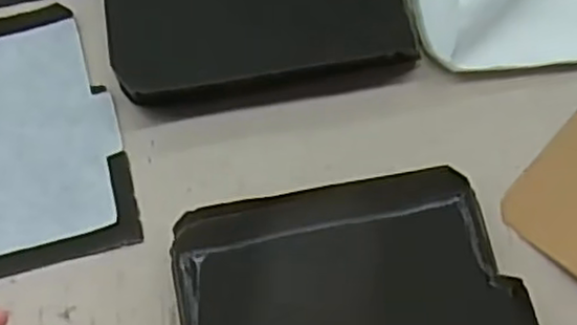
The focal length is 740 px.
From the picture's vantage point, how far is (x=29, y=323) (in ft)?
1.000

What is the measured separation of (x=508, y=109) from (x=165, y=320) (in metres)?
0.180

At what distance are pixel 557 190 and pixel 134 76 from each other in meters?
0.193

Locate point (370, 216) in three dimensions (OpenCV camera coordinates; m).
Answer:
(0.034, 0.023, 0.314)

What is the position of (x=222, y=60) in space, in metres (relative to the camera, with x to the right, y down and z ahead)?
(-0.030, -0.046, 0.331)

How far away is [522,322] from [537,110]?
102mm

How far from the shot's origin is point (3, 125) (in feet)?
1.103

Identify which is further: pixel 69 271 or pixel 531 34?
pixel 531 34

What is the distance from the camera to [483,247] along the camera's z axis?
1.018 ft

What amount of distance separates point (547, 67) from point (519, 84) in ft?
0.049

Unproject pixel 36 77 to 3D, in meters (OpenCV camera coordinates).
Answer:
(-0.120, -0.040, 0.345)

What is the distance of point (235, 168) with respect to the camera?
33.3 cm

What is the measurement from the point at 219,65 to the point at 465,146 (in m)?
0.116

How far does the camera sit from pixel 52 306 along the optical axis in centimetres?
30.8

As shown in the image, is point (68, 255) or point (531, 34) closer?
point (68, 255)

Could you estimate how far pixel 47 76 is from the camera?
0.346m

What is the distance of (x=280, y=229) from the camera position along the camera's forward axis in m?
0.312

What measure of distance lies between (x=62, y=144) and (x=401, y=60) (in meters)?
0.160

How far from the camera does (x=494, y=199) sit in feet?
1.073

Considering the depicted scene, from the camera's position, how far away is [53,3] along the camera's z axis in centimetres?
35.8
